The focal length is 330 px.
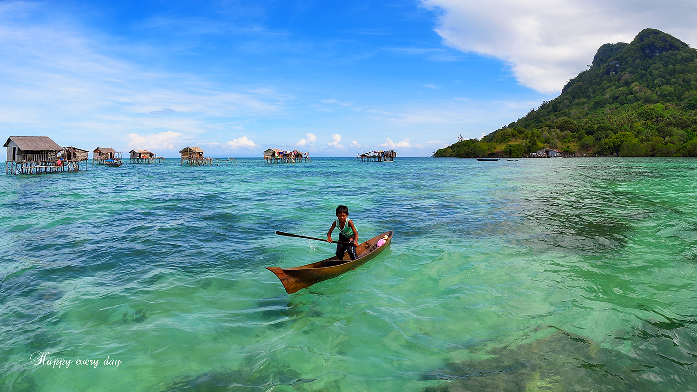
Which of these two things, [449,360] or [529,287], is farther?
[529,287]

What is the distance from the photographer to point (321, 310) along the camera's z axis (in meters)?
6.82

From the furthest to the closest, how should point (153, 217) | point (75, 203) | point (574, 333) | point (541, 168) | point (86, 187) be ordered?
point (541, 168) → point (86, 187) → point (75, 203) → point (153, 217) → point (574, 333)

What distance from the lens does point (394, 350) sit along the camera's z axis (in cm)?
544

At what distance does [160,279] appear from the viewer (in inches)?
333

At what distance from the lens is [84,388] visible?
184 inches

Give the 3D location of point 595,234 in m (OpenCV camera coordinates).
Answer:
(9.15, 1.44, 12.09)

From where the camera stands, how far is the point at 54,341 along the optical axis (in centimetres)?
575

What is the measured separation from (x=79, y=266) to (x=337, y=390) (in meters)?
9.12

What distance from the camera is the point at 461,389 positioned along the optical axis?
436cm

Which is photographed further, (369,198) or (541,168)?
(541,168)

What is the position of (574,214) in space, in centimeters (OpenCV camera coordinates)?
(1088, 91, 1570)

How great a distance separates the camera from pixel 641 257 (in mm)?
9703

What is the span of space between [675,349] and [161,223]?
55.0 feet

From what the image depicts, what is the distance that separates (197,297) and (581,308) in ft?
27.2

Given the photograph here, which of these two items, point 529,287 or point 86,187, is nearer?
point 529,287

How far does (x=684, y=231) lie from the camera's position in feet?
40.2

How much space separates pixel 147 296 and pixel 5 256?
267 inches

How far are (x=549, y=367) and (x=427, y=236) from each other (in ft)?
26.2

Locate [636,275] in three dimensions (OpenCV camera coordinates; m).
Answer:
(7.43, 2.05, 8.39)

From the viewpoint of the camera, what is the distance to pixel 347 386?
4.61 meters

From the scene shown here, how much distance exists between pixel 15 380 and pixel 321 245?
27.8 ft

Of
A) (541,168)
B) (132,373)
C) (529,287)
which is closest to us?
(132,373)
